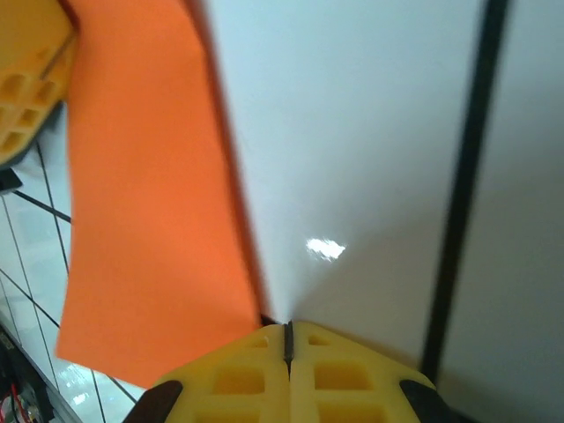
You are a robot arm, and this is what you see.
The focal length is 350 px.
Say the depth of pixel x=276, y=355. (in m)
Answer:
The camera sees pixel x=276, y=355 at a depth of 0.073 metres.
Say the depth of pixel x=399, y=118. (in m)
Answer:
The camera sees pixel x=399, y=118 at a depth of 0.063 metres.
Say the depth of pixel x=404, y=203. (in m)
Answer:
The camera sees pixel x=404, y=203 at a depth of 0.067 metres.
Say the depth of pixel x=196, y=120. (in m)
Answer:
The camera sees pixel x=196, y=120 at a depth of 0.095 metres.
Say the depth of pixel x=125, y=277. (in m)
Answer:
The camera sees pixel x=125, y=277 at a depth of 0.142 metres.
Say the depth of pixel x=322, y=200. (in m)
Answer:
The camera sees pixel x=322, y=200 at a depth of 0.078 metres.
